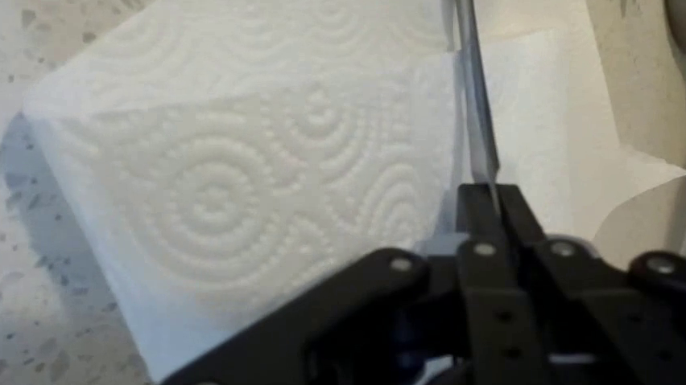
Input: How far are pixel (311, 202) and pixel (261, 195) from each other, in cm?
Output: 1.9 centimeters
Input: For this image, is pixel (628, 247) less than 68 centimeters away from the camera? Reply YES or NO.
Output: YES
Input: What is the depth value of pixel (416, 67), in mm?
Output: 220 millimeters
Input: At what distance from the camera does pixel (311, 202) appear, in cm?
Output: 19.1 centimeters
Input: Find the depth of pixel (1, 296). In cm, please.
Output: 14.3 centimeters
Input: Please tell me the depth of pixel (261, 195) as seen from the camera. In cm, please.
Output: 17.9 centimeters
